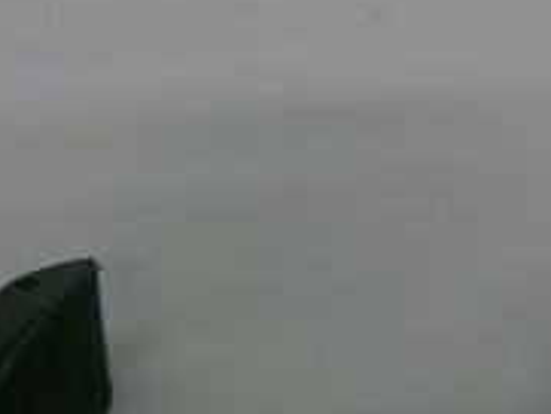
1. Pixel [129, 178] is how far from the camera in inches? Tell me briefly.
It's about 4.3 inches away.
2. Pixel [114, 141] — depth in inches? Tell me briefly.
4.9 inches, roughly.
3. Need depth of pixel [479, 38] from the camera. Measure in inches. Tell me briefly.
5.5 inches.
4. What is the distance between the camera and pixel [196, 299] in inches? Tell me briefly.
Estimated at 3.8 inches.
5. How far is it from pixel [138, 242] over to pixel [114, 141] in inches? Tell me briefly.
My estimate is 1.1 inches.
